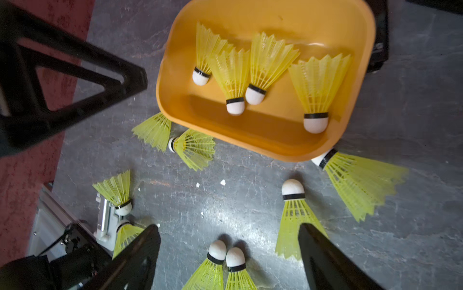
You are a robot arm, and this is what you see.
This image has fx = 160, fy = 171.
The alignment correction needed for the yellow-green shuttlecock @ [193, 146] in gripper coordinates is 63 mm left and 46 mm down.
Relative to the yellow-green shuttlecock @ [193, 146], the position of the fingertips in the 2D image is lower.
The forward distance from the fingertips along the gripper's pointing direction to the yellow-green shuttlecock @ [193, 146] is 189 mm.
